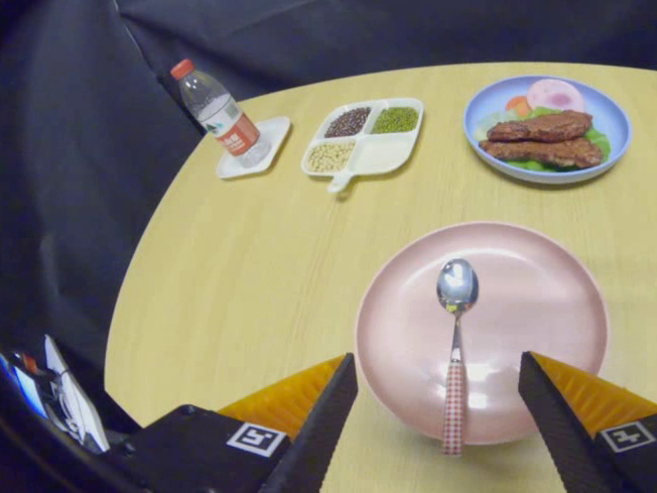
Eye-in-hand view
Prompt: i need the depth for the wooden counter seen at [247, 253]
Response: Seen from the camera, the wooden counter seen at [247, 253] lies at a depth of 401 mm.

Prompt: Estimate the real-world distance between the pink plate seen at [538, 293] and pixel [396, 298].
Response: A string stretched from the pink plate seen at [538, 293] to pixel [396, 298] would measure 121 mm.

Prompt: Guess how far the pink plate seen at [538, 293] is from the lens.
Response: The camera sees the pink plate seen at [538, 293] at a depth of 220 mm.

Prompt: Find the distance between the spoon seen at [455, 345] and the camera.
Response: The depth of the spoon seen at [455, 345] is 232 mm.

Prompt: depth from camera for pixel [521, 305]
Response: Pixel [521, 305] is at a depth of 223 mm.

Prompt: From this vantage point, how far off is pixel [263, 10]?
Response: The camera sees pixel [263, 10] at a depth of 511 mm.

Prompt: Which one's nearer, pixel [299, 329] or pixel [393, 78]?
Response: The nearer to the camera, of pixel [299, 329] and pixel [393, 78], is pixel [299, 329].

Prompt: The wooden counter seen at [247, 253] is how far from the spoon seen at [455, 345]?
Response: The vector from the spoon seen at [455, 345] to the wooden counter seen at [247, 253] has a length of 273 mm.

